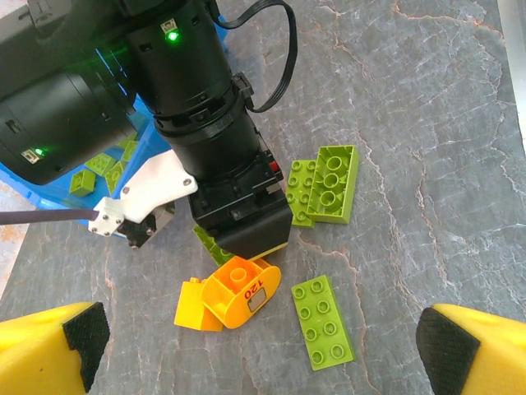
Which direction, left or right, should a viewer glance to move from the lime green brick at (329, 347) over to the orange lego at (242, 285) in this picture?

left

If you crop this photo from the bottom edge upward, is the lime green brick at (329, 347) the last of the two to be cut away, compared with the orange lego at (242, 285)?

no

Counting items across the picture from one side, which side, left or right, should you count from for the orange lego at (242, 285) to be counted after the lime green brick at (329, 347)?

right

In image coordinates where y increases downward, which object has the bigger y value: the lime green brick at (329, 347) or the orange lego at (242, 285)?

the lime green brick

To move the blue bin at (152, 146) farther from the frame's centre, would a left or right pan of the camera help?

right

